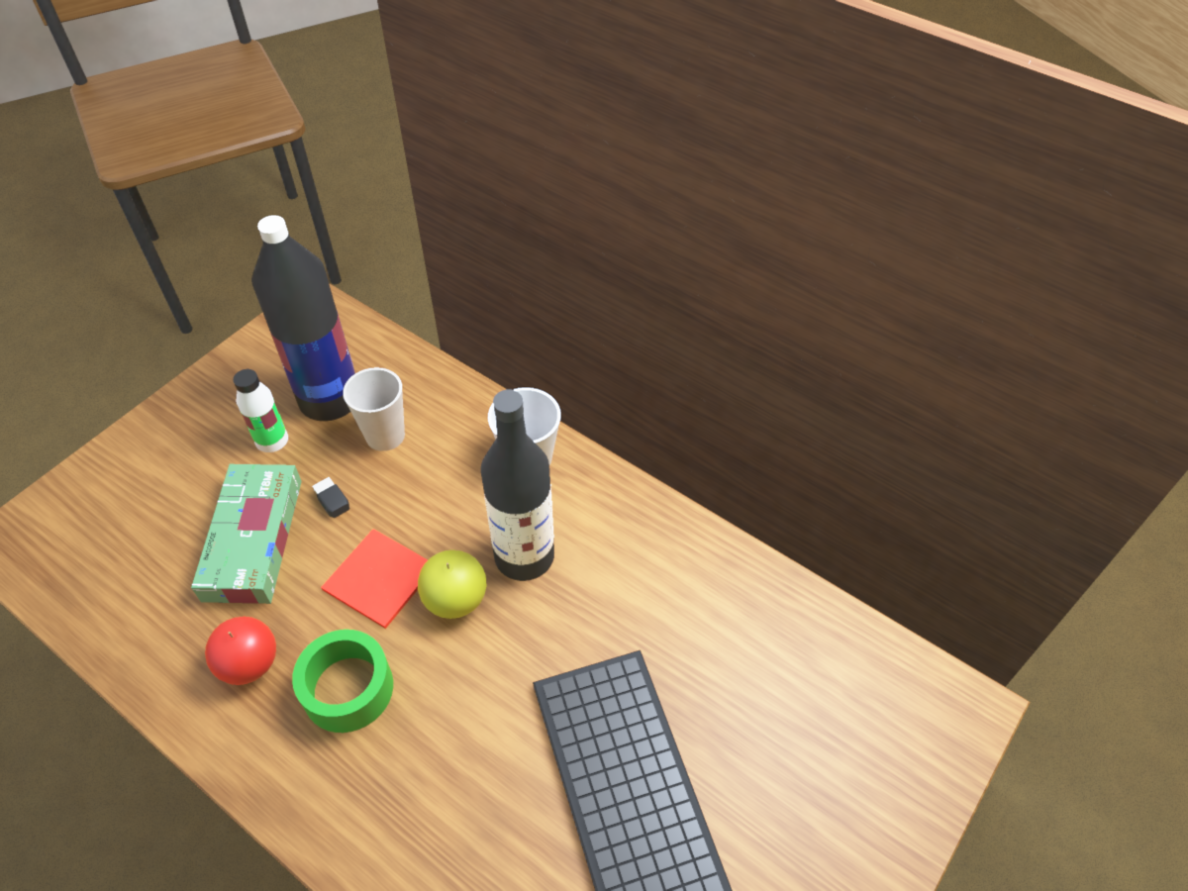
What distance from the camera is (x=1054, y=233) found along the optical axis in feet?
3.180

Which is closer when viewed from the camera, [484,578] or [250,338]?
[484,578]

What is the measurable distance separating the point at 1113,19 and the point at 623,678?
2.961 meters

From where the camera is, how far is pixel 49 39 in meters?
2.884

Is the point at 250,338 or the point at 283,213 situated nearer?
the point at 250,338

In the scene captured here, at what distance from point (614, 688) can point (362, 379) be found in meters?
0.521

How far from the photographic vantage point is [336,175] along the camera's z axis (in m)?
2.743

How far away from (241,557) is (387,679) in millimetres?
250

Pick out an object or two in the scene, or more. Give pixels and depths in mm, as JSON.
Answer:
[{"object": "cup", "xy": [375, 395], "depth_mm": 1305}, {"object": "box", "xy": [247, 535], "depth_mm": 1189}]

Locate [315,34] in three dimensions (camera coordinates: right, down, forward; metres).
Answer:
(-0.917, -1.354, 3.190)

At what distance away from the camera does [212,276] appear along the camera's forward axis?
249.3 cm

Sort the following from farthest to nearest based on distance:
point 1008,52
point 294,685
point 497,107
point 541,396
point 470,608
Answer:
point 497,107, point 541,396, point 470,608, point 294,685, point 1008,52

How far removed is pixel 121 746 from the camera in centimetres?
175.1

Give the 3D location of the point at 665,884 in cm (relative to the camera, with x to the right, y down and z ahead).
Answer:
(7.2, 43.8, 96.7)

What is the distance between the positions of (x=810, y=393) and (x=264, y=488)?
741 millimetres

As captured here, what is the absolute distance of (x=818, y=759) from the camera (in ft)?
3.480

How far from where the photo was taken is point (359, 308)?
147.8 cm

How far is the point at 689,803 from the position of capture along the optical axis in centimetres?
101.5
